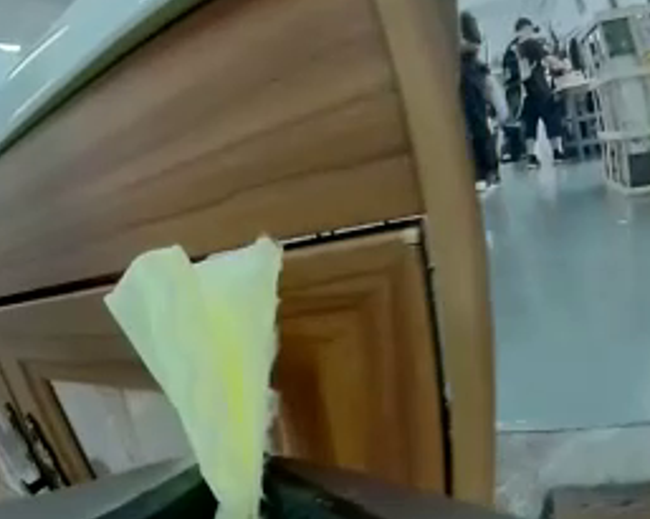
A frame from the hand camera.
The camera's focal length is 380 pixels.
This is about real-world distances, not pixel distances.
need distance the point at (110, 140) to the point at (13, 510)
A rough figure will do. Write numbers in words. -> eleven centimetres
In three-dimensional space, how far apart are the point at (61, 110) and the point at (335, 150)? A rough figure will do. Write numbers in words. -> eleven centimetres
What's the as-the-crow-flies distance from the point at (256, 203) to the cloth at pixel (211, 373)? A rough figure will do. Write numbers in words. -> five centimetres
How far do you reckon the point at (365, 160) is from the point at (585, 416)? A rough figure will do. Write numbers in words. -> sixty centimetres
